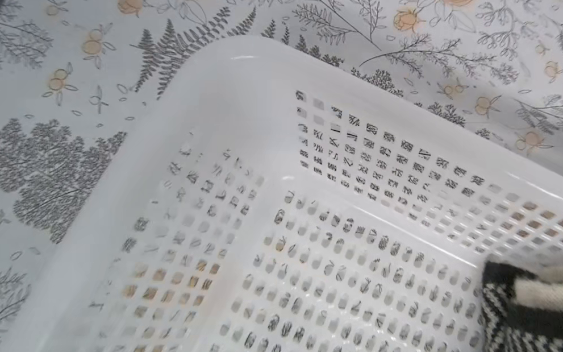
Find the depth of pixel <526, 62>. No need to be exact.

29 cm

Find the depth of pixel <192, 239>. No need to be exact.

25 cm

Find the depth of pixel <45, 175>. No need to be exact.

33 cm

Find the depth of pixel <459, 249>. No need to be exact.

25 cm

Find the depth of pixel <30, 205>. No need to be exact.

33 cm

Find the depth of pixel <23, 135>. No need to be exact.

34 cm

Could you estimate how far pixel <145, 125> is from the camera? No need to be exact.

21 cm

